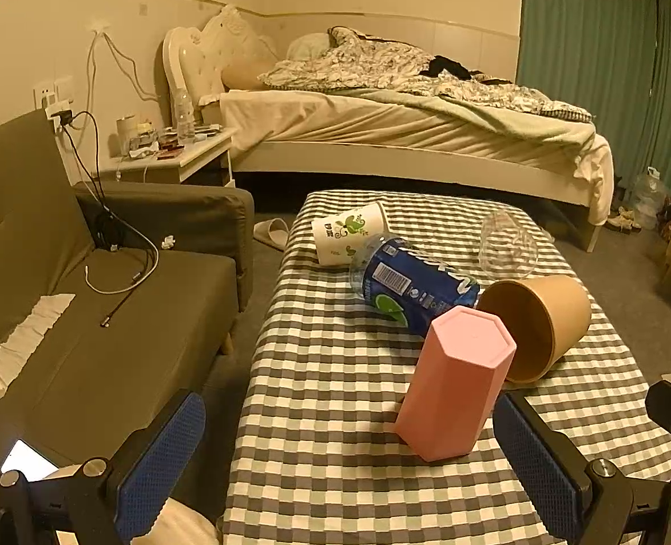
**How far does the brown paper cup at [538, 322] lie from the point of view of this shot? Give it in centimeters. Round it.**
It's roughly 31 cm from the lens.

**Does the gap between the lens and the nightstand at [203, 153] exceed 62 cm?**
Yes.

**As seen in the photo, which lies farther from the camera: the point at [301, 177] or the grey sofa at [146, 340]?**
My answer is the point at [301, 177].

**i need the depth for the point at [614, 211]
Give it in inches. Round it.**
About 77 in from the camera.

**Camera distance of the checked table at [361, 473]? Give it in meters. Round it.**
Estimated at 0.21 m.

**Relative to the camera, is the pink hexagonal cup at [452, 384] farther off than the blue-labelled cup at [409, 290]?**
No.

